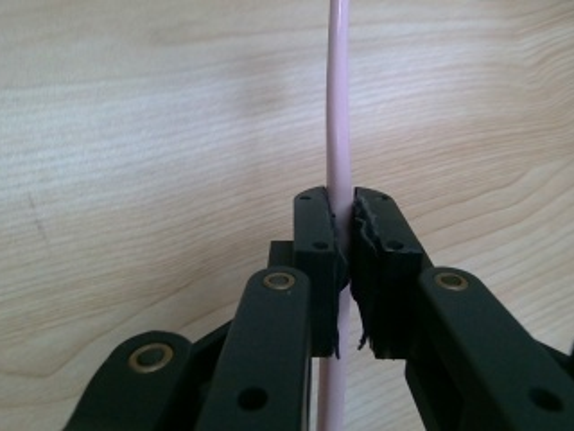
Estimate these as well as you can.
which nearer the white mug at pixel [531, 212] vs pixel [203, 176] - no white mug visible
thin pink handle position in the image - [338, 108]
